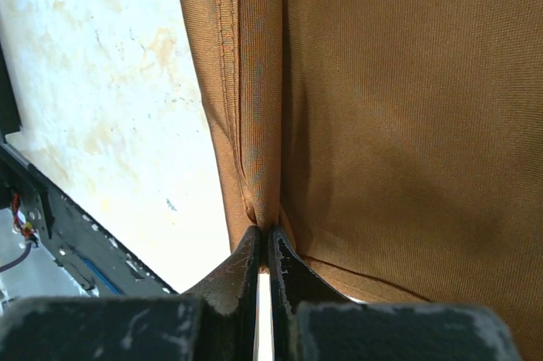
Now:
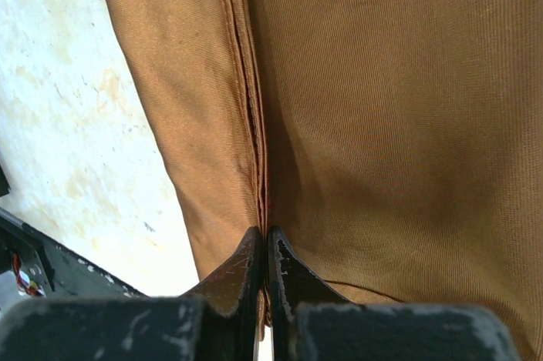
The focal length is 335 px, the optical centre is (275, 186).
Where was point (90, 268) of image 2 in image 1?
[94, 227]
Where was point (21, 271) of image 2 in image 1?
[19, 211]
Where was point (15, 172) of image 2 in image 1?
[31, 110]
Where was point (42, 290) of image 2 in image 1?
[37, 234]
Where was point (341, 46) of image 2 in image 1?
[468, 74]
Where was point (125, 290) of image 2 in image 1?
[128, 258]
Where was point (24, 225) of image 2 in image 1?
[30, 165]
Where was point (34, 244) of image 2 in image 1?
[38, 188]
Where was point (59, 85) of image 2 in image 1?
[100, 33]
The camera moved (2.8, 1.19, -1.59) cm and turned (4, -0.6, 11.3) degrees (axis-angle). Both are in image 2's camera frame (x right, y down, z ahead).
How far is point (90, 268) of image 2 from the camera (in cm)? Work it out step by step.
Match in image 1: (94, 227)
Lens distortion: small
Corrected for the turn = (94, 227) rotated by (-4, 0.6, -11.3) degrees = (110, 285)
Shift in x = 110 - 90 = 20 px
Pixels from centre = 110 - 275 = -165 px
Depth = (focal length * move right - pixels from centre * move ahead) / shift = (335 * 2.8 - (-165) * (-1.59)) / 20 = (938 - 262.35) / 20 = 675.65 / 20 = 33.8 cm
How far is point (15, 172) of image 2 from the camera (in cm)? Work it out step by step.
Match in image 1: (31, 110)
Lens distortion: small
Corrected for the turn = (31, 110) rotated by (-4, 0.6, -11.3) degrees = (31, 182)
Shift in x = 31 - 15 = 16 px
Pixels from centre = 31 - 275 = -244 px
Depth = (focal length * move right - pixels from centre * move ahead) / shift = (335 * 2.8 - (-244) * (-1.59)) / 16 = (938 - 387.96) / 16 = 550.04 / 16 = 34.4 cm
